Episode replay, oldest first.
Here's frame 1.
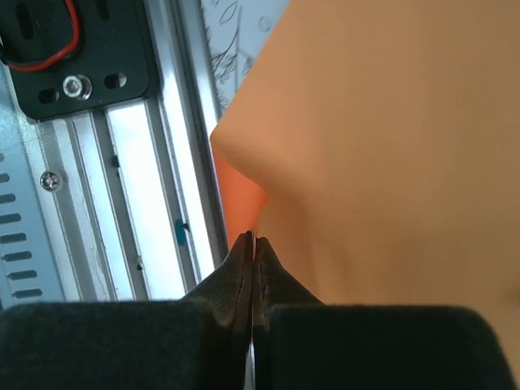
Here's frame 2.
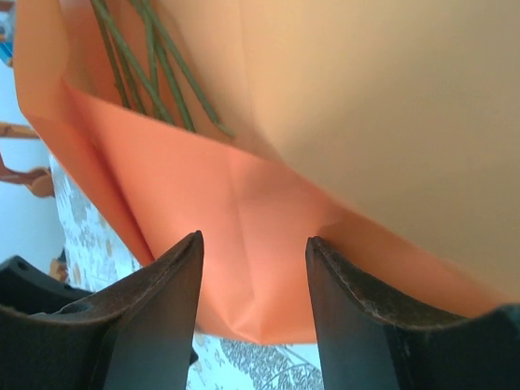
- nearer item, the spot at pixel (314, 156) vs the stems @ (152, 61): The spot at pixel (314, 156).
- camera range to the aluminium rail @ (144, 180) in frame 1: 0.186m.
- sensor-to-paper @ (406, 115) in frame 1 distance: 0.165m.
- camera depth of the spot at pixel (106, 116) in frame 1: 0.186m.
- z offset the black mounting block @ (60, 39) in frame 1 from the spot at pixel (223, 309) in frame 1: 0.095m.
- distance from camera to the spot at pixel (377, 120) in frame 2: 0.120m.
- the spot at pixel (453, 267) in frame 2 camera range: 0.106m.
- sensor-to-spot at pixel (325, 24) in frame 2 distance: 0.131m.
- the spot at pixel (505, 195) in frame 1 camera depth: 0.165m.
